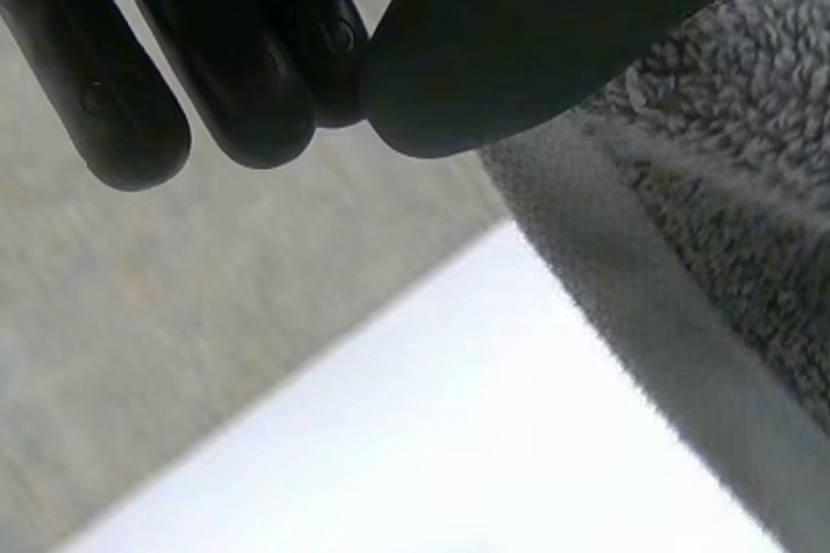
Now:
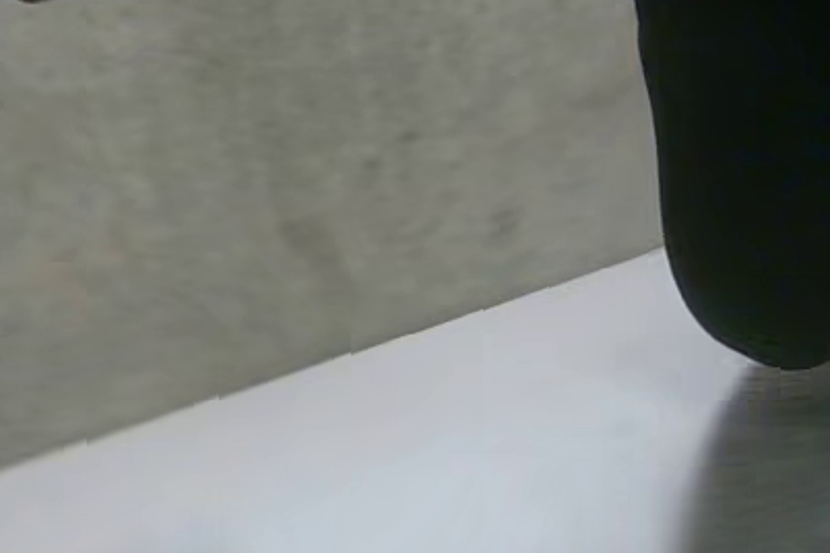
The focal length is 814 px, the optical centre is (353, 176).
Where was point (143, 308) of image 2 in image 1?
[364, 208]
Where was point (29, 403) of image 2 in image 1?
[305, 311]
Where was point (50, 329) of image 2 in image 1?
[299, 248]
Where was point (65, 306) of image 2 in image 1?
[303, 226]
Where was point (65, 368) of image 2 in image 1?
[321, 275]
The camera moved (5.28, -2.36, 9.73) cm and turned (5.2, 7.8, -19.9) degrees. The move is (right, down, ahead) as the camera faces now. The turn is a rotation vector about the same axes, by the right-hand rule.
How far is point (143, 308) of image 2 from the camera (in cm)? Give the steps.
In image 1: (364, 208)
Lens distortion: small
Without the rotation = (364, 208) rotated by (-5.2, -7.8, 19.9) degrees = (230, 264)
Parallax in x = 230 - 143 = 87 px
Pixels from centre = 230 - 353 = -123 px
Depth = (focal length * move right - pixels from centre * move ahead) / parallax = (814 * 5.28 - (-123) * 9.73) / 87 = (4297.92 - (-1196.79)) / 87 = 5494.71 / 87 = 63.2 cm
